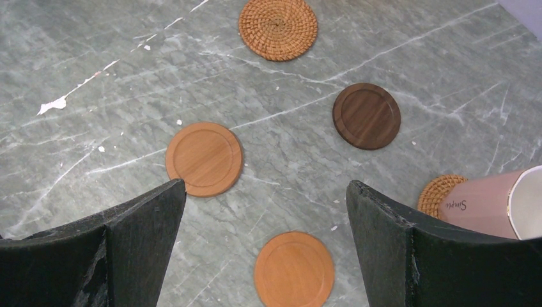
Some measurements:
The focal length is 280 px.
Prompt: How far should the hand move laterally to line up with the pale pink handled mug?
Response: 19.6 cm to the right.

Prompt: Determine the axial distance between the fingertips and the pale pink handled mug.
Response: 4.0 cm.

